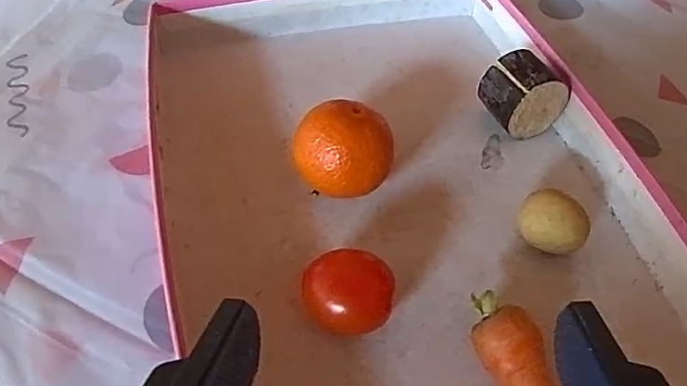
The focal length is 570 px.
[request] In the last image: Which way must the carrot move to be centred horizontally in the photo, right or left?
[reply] Left
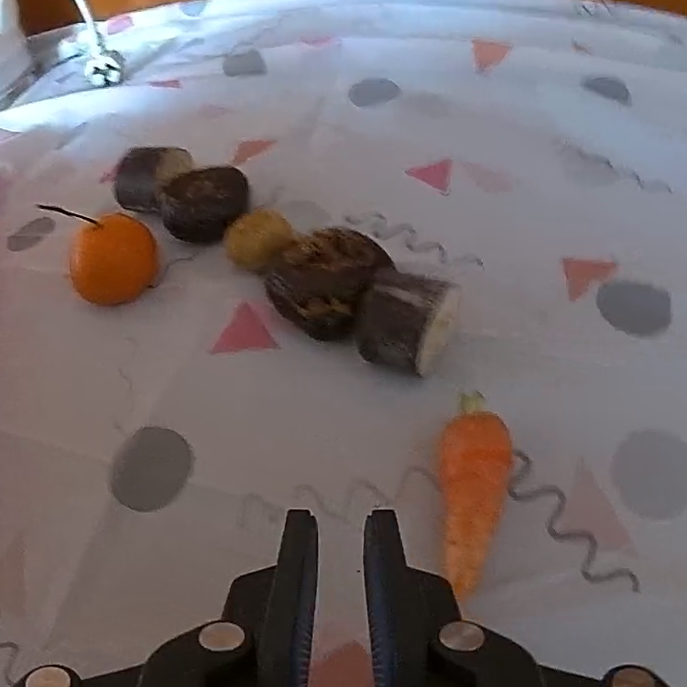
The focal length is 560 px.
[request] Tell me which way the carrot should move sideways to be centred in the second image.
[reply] Left
